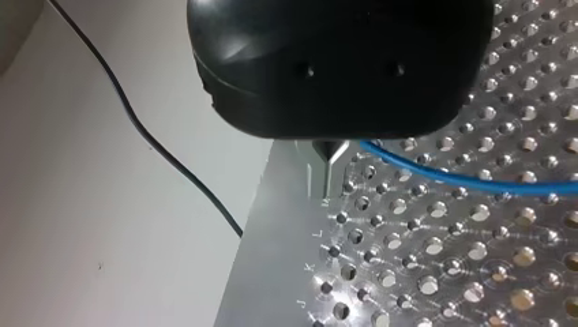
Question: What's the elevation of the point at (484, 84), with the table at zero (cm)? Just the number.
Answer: 0.0

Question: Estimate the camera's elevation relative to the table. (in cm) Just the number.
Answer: 21.1

